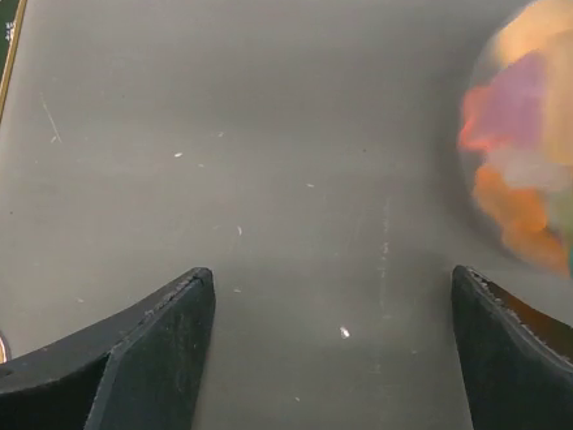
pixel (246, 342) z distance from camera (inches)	5.9
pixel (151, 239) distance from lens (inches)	6.4
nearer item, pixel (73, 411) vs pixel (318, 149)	pixel (73, 411)
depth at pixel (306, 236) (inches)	6.2
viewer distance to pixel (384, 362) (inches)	5.6
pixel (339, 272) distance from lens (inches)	6.0
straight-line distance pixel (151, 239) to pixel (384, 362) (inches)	3.2
